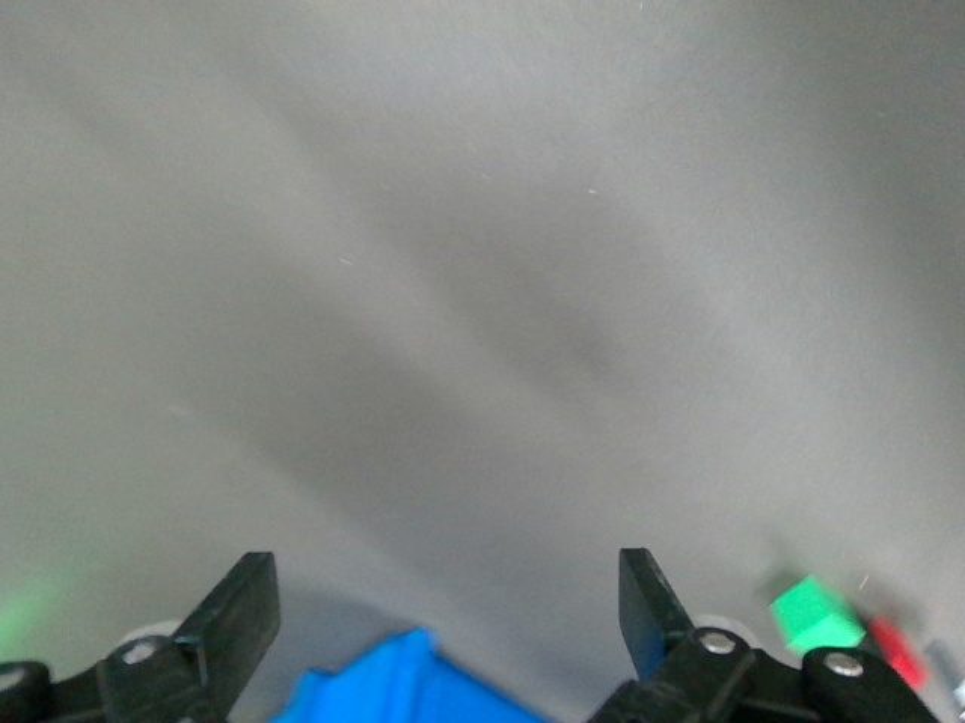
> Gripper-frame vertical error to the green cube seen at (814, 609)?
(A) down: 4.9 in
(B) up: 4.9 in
(A)
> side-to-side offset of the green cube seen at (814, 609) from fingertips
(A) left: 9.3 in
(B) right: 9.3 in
(B)
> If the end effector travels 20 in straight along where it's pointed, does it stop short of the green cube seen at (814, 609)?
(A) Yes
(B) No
(B)
